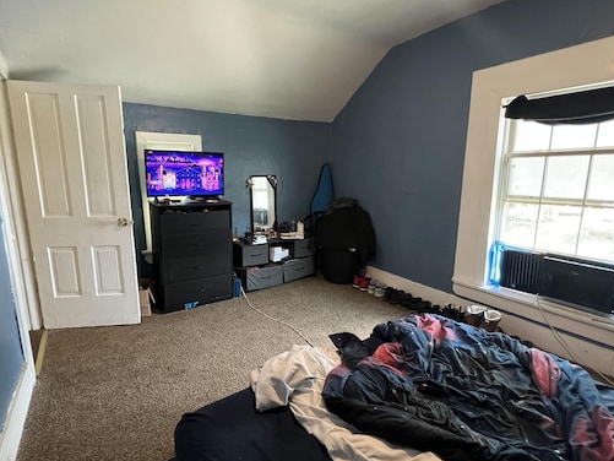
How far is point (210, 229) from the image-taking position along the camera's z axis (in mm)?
3198

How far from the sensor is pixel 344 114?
13.7 ft

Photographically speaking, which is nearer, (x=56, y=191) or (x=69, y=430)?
(x=69, y=430)

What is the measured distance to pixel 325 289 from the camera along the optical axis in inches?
148

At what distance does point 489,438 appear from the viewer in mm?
1043

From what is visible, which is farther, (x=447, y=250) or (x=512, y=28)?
(x=447, y=250)

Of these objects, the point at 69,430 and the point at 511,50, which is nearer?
the point at 69,430

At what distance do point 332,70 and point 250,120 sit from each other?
1108 mm

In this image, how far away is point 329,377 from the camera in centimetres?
127

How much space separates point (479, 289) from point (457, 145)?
4.15 feet

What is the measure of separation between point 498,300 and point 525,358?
1.43 meters

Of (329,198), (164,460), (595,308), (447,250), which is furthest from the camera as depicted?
(329,198)

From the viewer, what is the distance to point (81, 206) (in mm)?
2587

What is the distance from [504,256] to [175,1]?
3.18 metres

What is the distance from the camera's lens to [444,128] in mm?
3012

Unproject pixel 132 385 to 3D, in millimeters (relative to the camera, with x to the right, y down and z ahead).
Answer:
(-1101, 980, 2003)

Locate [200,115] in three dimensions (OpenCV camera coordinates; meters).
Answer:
(-1.18, -1.26, 3.57)

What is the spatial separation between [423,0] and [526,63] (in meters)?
0.89

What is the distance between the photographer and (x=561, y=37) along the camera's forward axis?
2.26 m

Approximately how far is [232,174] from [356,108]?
170 centimetres

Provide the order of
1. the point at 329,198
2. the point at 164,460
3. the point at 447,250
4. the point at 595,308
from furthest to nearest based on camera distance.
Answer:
1. the point at 329,198
2. the point at 447,250
3. the point at 595,308
4. the point at 164,460

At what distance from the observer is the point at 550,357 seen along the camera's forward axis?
1439mm

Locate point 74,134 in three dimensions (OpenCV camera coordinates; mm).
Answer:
(-1834, -755, 2500)
